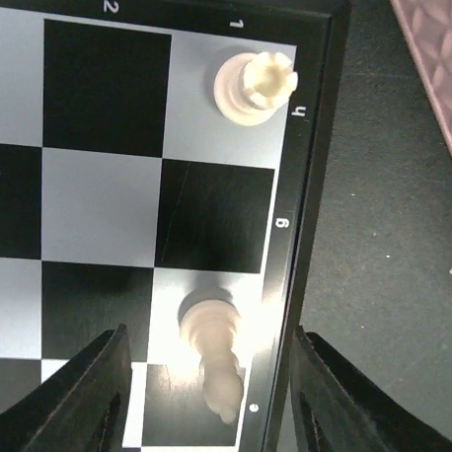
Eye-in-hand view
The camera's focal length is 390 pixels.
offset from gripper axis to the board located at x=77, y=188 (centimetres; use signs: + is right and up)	[-3.7, 3.3]
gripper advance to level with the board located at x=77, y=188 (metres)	0.025
